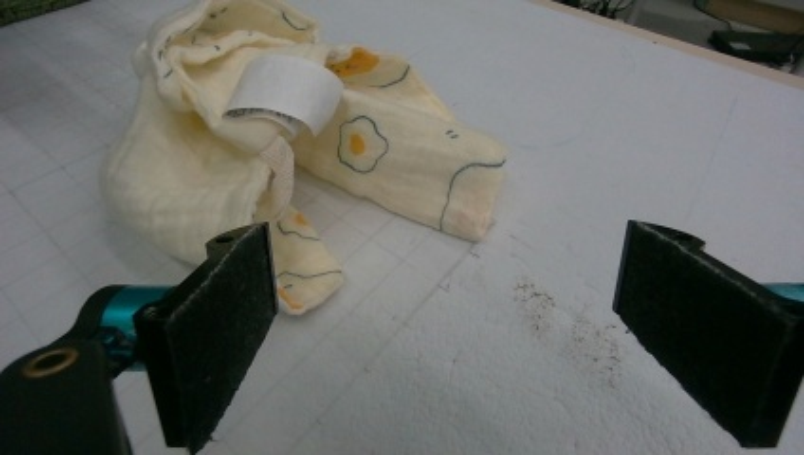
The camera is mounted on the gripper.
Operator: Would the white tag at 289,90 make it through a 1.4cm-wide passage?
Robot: no
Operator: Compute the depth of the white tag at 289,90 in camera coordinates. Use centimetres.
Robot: 15.8cm
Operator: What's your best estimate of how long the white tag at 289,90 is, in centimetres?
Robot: 3.9cm
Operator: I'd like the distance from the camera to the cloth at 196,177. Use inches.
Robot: 6.7in
